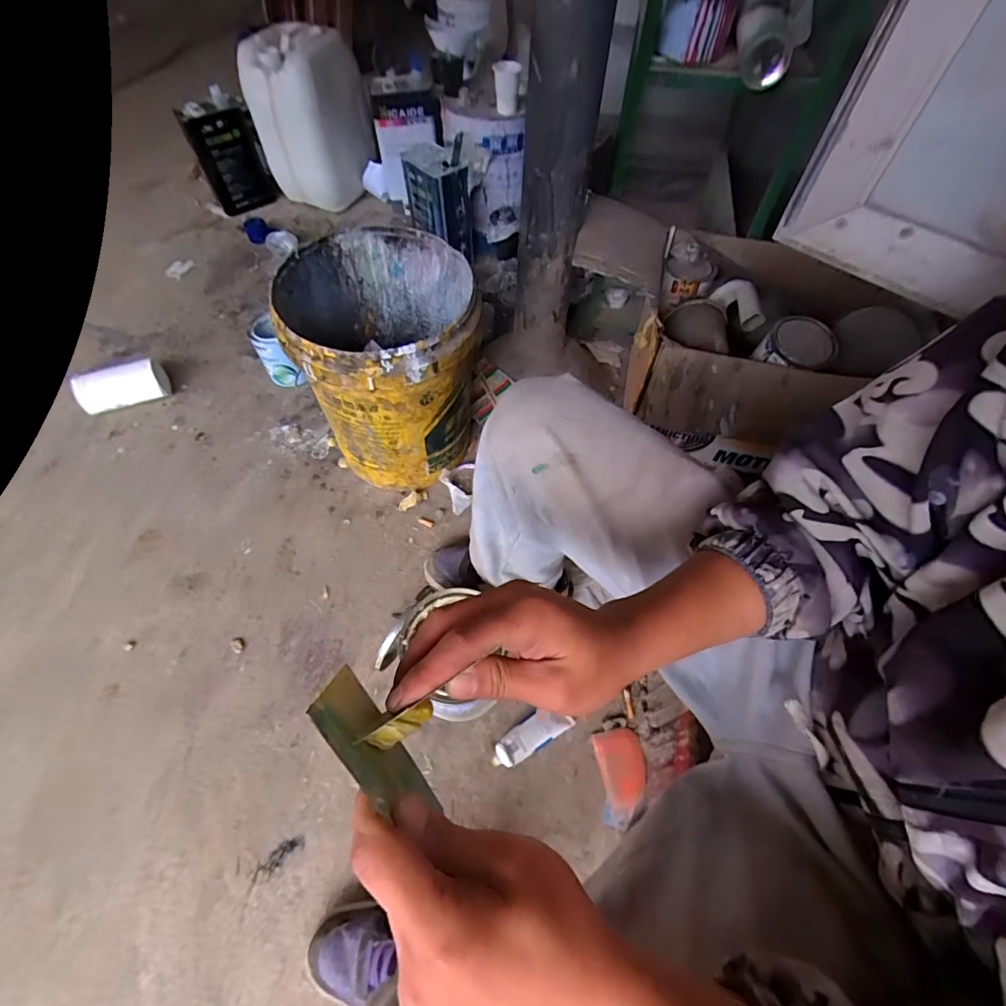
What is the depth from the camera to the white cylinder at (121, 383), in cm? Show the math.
Edge pixels: (74, 398), (167, 374)
True span across the view ≈ 21.3 cm
Span in the image = √((167 − 74)² + (398 − 374)²) = 96 px
Focal length ≈ 470 px
Distance = focal length × true span / span in the image = 470 × 21.3 / 96 = 104.3 cm
